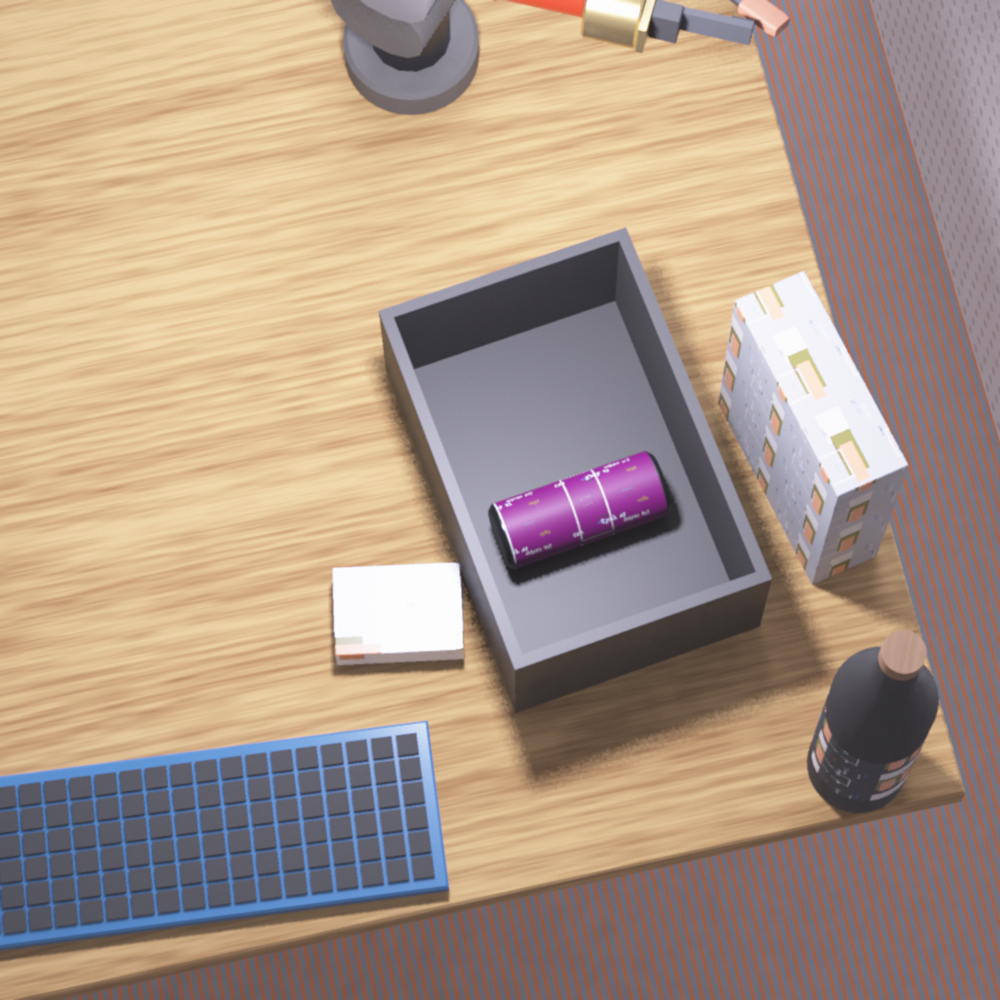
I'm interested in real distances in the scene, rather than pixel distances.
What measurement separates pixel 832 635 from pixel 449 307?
38.6 centimetres

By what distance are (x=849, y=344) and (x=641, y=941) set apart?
2.348 feet

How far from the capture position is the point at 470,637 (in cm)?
230.3

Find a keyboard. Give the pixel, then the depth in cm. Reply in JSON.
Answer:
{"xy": [219, 835], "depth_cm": 223.6}

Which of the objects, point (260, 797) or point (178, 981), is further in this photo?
point (178, 981)

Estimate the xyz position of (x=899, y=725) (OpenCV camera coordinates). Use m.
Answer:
(0.274, 0.155, 2.059)

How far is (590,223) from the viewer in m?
2.417

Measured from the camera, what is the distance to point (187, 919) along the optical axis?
2.218m

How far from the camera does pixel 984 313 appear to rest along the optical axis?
128.43 inches

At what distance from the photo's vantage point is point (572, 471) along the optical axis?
7.689ft

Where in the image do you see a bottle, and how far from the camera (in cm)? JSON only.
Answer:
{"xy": [873, 724], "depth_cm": 206.1}

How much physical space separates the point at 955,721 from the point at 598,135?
102.1cm

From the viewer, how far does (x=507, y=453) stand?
2.349 m

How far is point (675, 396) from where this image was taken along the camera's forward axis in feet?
7.452

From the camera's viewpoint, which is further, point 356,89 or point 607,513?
point 356,89

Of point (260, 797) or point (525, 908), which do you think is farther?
point (525, 908)

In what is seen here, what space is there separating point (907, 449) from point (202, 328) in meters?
1.155

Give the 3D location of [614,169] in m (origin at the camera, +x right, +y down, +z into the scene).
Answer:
(0.093, -0.268, 2.433)

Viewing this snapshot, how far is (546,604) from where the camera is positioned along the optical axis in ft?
7.572
